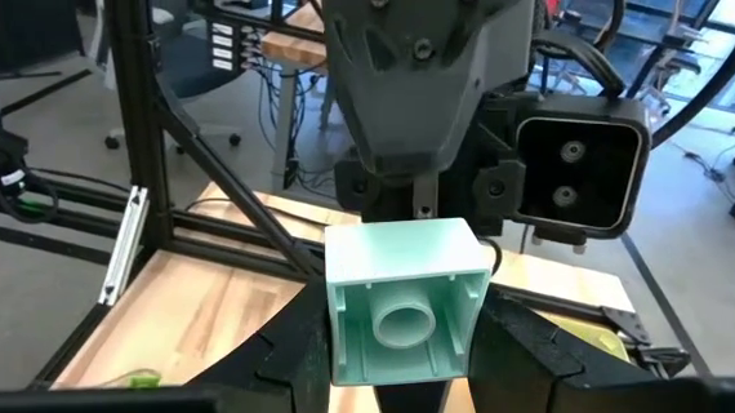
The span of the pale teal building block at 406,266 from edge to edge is 1.2 inches.
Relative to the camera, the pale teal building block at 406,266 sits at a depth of 3.2 inches.
